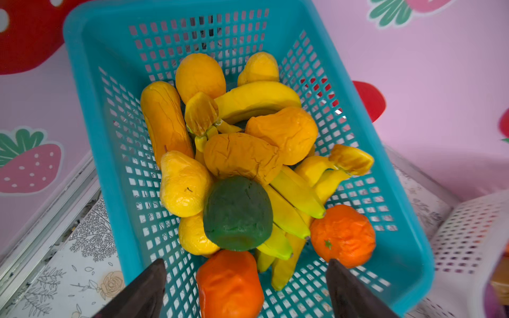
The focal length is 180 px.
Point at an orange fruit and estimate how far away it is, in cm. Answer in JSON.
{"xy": [343, 241], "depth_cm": 19.4}
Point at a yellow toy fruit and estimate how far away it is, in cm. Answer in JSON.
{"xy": [198, 76], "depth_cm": 21.2}
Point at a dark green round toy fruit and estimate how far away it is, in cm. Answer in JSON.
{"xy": [237, 212], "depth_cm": 14.9}
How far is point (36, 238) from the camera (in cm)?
21.4
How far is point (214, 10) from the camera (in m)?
0.200
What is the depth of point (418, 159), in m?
0.340
